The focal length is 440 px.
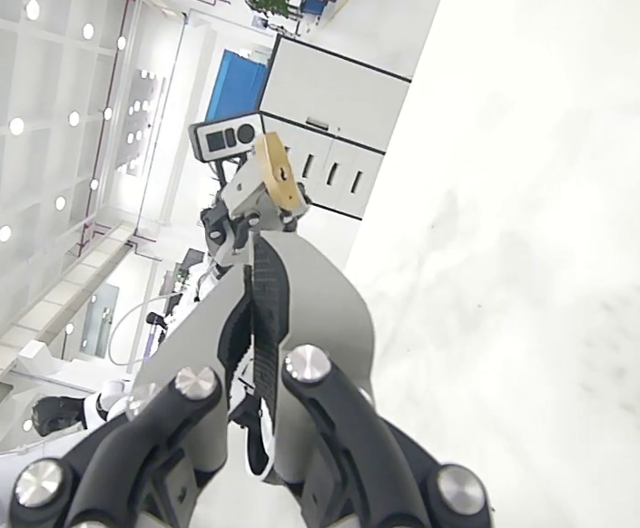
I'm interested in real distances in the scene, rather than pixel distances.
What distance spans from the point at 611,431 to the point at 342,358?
0.199 m

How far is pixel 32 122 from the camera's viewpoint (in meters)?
4.547

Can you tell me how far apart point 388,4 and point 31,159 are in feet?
14.095

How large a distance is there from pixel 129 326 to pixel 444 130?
629.0cm

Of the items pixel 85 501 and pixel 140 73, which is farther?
pixel 140 73

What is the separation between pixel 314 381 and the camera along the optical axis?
8.3 centimetres

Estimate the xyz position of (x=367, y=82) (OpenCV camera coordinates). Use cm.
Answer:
(23.8, -89.0, 217.3)

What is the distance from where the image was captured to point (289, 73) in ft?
6.858

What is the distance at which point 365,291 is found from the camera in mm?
607

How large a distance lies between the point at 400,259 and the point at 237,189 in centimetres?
27.8

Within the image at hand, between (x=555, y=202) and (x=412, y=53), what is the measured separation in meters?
3.122

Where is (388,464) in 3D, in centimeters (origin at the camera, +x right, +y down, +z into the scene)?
(1.1, 3.2, 7.2)

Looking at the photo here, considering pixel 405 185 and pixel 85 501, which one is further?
pixel 405 185

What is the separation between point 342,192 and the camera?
237.3 centimetres

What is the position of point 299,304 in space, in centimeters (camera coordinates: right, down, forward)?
(-0.4, 0.9, 10.1)

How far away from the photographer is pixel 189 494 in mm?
82

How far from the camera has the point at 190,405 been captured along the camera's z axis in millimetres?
77

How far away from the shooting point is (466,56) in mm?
492

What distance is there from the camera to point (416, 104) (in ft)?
1.951

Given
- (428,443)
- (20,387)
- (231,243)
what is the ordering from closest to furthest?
(231,243), (428,443), (20,387)

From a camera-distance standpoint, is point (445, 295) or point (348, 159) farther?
point (348, 159)

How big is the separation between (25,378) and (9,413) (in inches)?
17.57

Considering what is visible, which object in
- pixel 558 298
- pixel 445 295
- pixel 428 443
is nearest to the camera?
pixel 558 298
